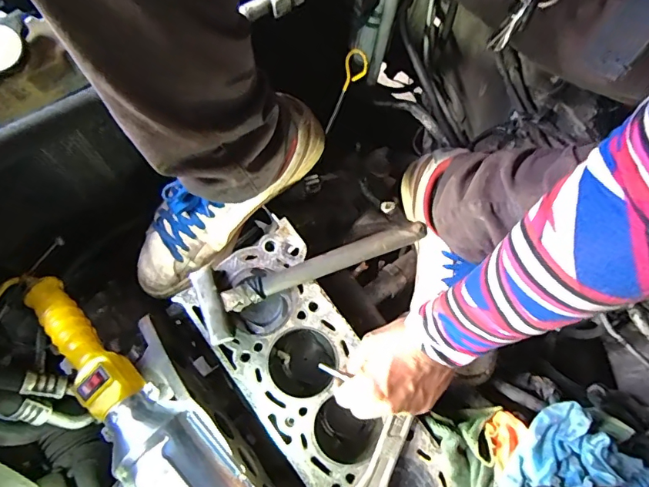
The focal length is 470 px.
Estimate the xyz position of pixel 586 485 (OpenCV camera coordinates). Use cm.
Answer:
(21.0, 19.5, 37.2)

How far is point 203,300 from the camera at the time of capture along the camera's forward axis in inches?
19.54

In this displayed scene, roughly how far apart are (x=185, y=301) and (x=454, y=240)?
0.988 feet

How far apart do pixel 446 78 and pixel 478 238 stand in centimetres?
35.5

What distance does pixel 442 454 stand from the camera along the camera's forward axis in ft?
1.572

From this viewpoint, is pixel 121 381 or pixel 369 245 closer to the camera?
pixel 121 381

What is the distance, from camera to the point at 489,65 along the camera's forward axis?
646 mm

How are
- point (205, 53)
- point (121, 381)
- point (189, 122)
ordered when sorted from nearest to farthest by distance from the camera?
point (205, 53), point (189, 122), point (121, 381)

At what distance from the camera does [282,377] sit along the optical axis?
587 mm

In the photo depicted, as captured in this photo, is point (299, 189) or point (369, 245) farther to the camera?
point (299, 189)

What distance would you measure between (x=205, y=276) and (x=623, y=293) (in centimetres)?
38.1

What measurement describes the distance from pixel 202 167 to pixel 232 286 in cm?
15.4

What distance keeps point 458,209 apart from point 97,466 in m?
0.539

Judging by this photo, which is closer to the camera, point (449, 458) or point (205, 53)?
point (205, 53)

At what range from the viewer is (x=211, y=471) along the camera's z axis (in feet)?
1.218

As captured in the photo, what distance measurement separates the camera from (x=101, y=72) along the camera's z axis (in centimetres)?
28.6

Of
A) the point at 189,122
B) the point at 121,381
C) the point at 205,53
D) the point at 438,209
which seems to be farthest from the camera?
the point at 438,209

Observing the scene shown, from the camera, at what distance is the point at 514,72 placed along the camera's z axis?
0.571 meters

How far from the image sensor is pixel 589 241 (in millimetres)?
258

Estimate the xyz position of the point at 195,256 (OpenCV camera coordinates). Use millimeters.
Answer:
(-149, 16, 533)

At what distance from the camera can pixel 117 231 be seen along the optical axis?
0.584m

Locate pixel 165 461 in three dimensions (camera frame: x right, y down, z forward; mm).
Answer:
(-129, 175, 361)

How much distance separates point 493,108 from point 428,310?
1.186 ft
